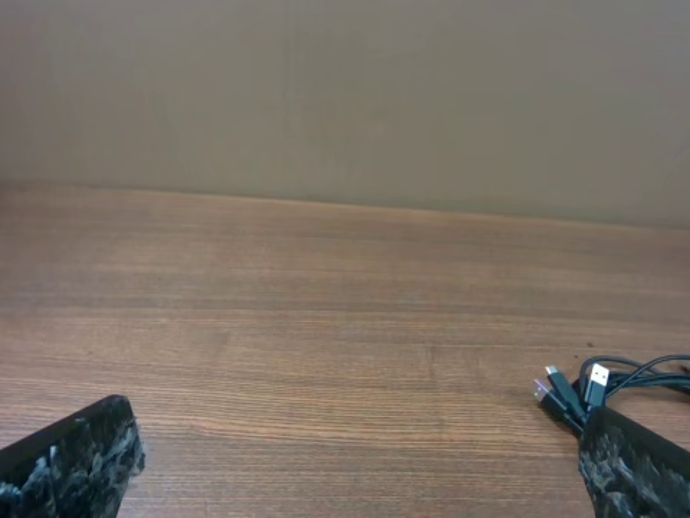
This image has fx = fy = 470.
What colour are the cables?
Black
When you look at this picture and think about how far things are from the camera, which would you say is nearer, the silvery plug at (595, 380) or the plain beige wall at (338, 101)?
silvery plug
Compute the depth of pixel (431, 376) in camera coordinates. [centimetres] Digits only.
35.2
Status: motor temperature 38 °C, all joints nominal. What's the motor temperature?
38 °C
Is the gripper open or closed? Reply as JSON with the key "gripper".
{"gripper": "open"}
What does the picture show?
A wooden surface in front of a plain wall, with some cables at the right and two gripper fingers at the lower edges.
